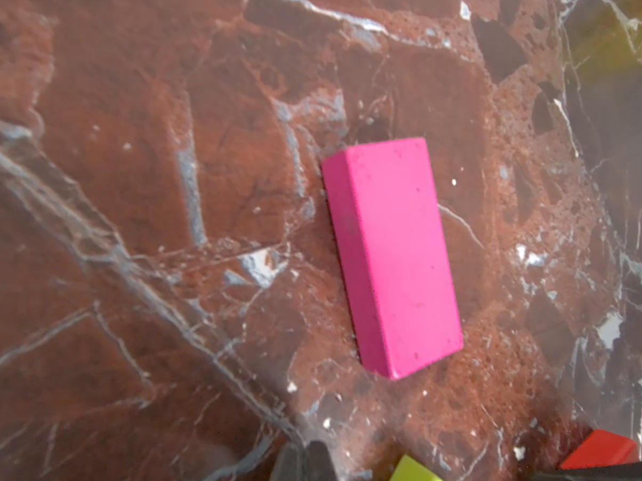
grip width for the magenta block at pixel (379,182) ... 3.1 cm
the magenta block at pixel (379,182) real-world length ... 5.9 cm
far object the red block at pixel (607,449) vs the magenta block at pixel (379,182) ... the red block
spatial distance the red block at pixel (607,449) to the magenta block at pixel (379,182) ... 14.7 cm
